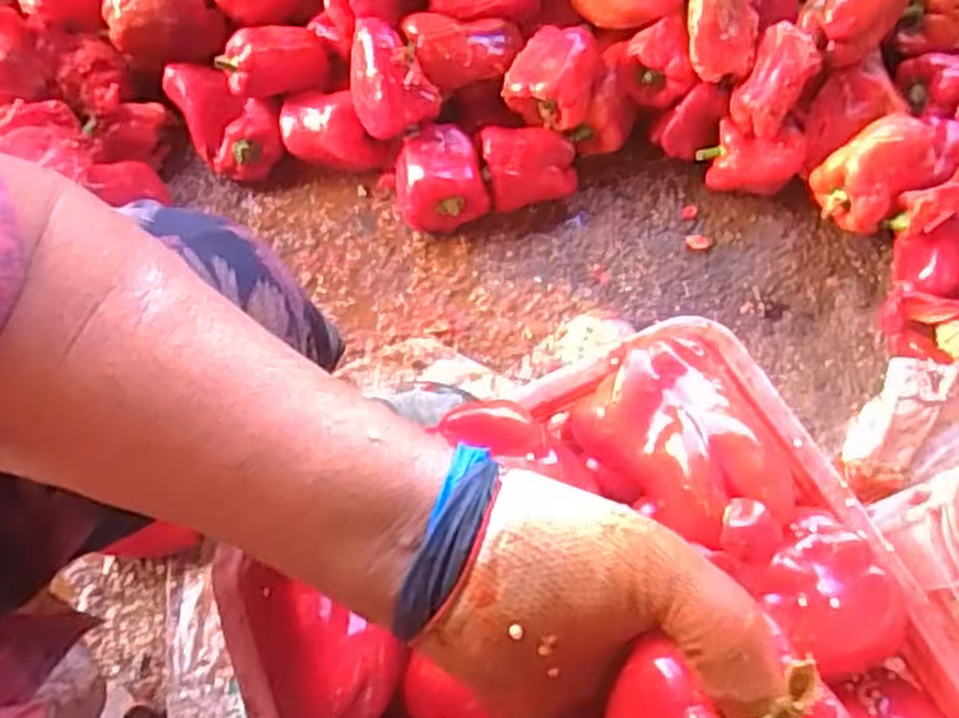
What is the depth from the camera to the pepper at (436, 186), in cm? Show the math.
Edge pixels: (442, 124), (442, 235)
True size parallel to the image plane ≈ 11.7 cm
Apparent size = 235 - 124 = 111 px
Focal length ≈ 860 px
Depth = focal length * true size / apparent size = 860 * 11.7 / 111 = 90.6 cm
